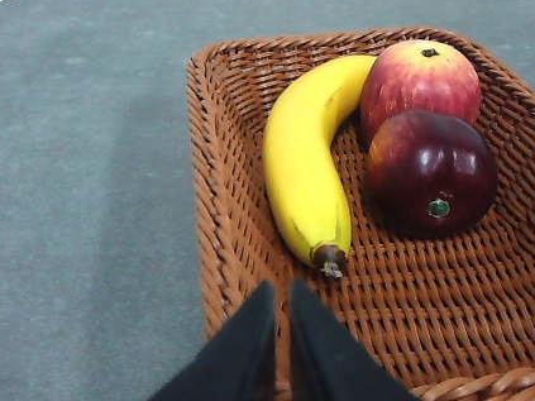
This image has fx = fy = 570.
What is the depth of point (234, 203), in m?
0.264
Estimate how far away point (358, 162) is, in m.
0.357
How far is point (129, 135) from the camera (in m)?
0.401
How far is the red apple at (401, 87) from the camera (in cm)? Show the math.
Actual size ≈ 6.5 cm
Endpoints: (361, 94), (476, 75)
Size in the image = √((476 − 361)² + (94 − 75)²) = 117 px
Distance = focal length × actual size ÷ size in the image = 570 × 6.5 ÷ 117 = 31.7 cm
